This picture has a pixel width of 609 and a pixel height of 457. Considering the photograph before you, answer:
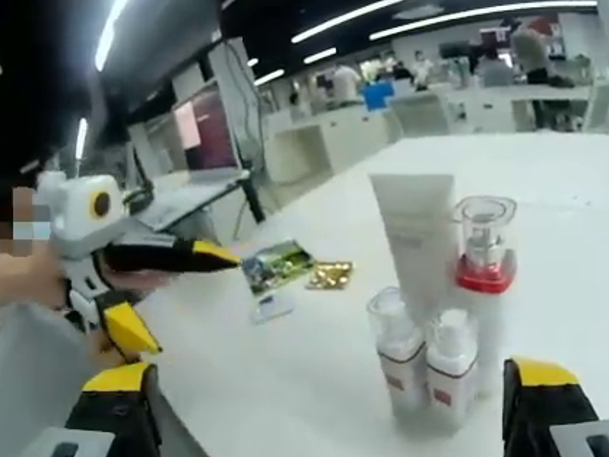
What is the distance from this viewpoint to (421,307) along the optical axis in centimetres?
21.6

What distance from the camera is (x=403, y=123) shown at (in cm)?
202.4

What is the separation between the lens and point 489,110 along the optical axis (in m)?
1.906

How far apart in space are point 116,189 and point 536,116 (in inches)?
111.23

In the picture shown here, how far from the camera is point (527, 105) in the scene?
1.840 meters

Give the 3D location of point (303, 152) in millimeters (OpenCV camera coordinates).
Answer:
(-26, -924, 3696)

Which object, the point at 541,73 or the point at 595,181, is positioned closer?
the point at 595,181

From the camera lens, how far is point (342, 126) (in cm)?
289.6

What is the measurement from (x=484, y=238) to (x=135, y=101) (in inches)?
42.48

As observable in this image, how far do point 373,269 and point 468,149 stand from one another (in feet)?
2.081

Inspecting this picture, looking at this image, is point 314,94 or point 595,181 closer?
point 595,181

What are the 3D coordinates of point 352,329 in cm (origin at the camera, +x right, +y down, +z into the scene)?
(5.5, 11.8, 34.7)

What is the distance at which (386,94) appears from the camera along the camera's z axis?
2.717 metres

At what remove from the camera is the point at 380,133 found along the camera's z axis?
2612 millimetres

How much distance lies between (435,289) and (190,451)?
0.284 meters

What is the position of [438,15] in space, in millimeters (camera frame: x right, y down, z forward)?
(2183, -3646, 3965)

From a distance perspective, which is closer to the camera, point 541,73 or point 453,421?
point 453,421

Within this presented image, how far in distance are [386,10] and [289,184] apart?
366.4 cm

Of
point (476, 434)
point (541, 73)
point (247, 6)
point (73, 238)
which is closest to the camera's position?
point (476, 434)

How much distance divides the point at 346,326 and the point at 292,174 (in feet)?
11.623

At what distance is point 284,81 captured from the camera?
4858 millimetres

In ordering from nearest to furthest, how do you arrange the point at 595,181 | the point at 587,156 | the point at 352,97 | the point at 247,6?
the point at 595,181
the point at 587,156
the point at 247,6
the point at 352,97

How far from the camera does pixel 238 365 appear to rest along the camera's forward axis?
13.66 inches
